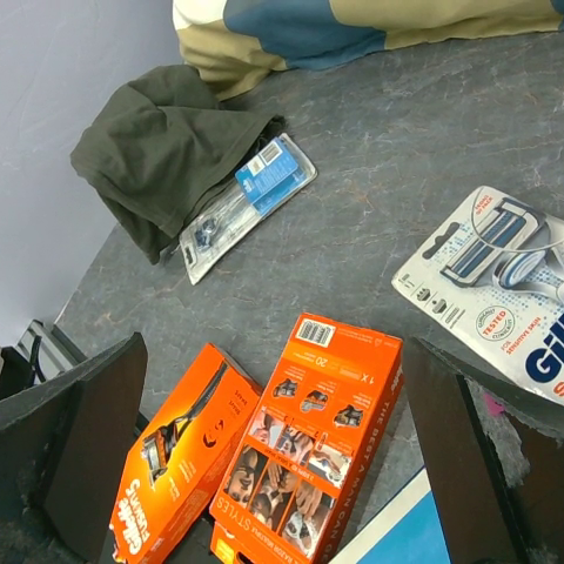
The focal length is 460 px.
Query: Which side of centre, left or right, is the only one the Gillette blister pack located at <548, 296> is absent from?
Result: left
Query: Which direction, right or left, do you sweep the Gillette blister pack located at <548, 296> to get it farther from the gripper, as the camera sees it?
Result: right
